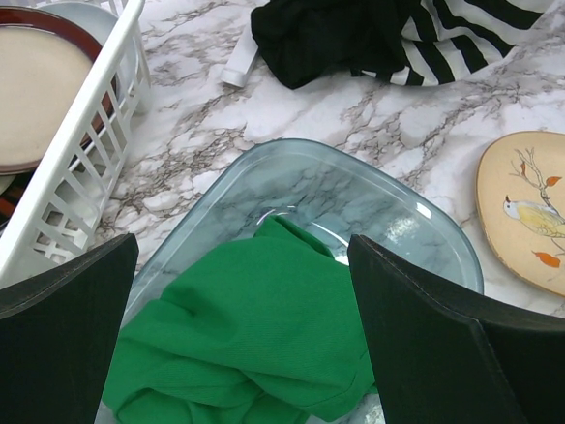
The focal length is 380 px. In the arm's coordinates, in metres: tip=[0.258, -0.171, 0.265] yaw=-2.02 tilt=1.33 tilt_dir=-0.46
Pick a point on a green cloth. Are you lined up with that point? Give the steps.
Green cloth: pixel (247, 337)
Where the gripper would land if it went straight down: (243, 308)
Gap right in the image ~ 0.003 m
Gap up in the image ~ -0.021 m
Image right, in the arm's axes = (cos(yaw), sin(yaw)) = (cos(-2.02), sin(-2.02)) = (-0.434, -0.901)
Image up, in the arm's axes = (-sin(yaw), cos(yaw)) = (0.901, -0.434)
Move = gap right * image right + gap up * image up = 0.003 * (-0.434, -0.901) + (-0.021) * (0.901, -0.434) = (-0.020, 0.006) m
New position = tip + move = (0.258, -0.171) + (-0.020, 0.006) = (0.238, -0.165) m
Distance to move = sqrt((-0.020)**2 + 0.006**2) = 0.021 m
Lined up (within 0.02 m)? 0.021 >= 0.02, so no
